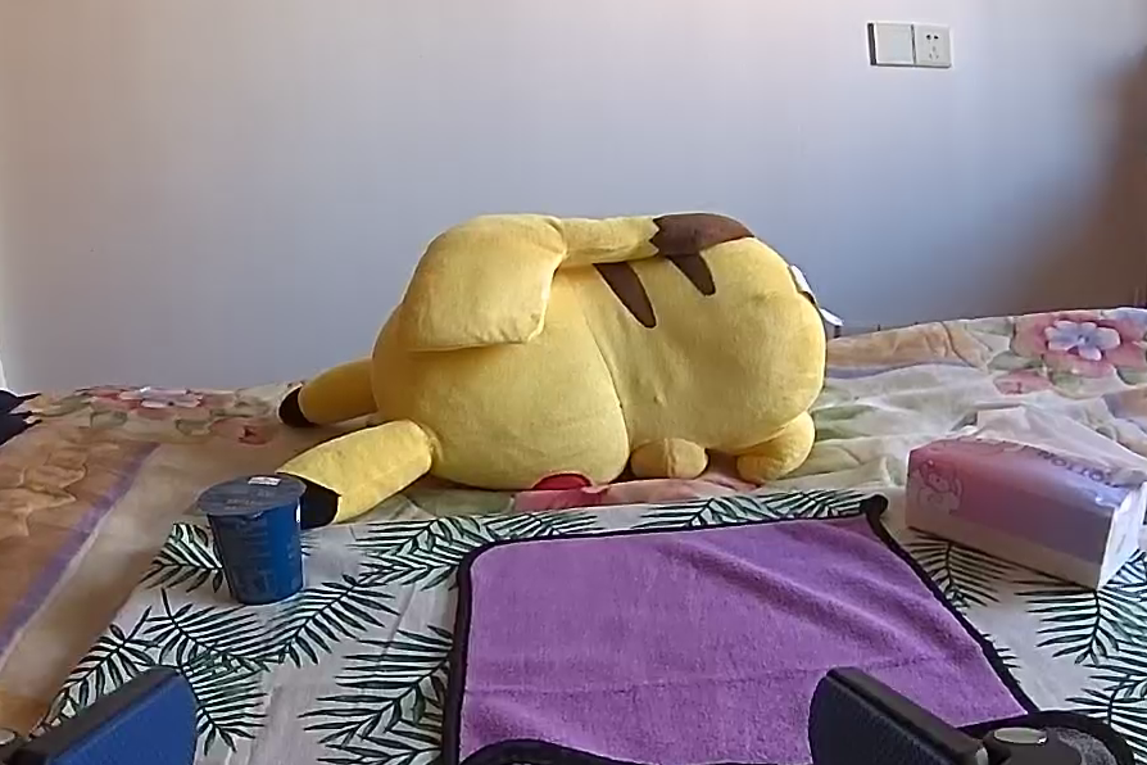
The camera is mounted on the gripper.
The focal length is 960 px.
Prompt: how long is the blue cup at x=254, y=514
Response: roughly 7.7 centimetres

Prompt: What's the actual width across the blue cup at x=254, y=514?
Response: roughly 5.2 centimetres

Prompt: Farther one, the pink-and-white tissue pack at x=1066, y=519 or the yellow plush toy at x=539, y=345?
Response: the yellow plush toy

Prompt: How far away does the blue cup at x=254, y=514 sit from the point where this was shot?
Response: roughly 54.5 centimetres

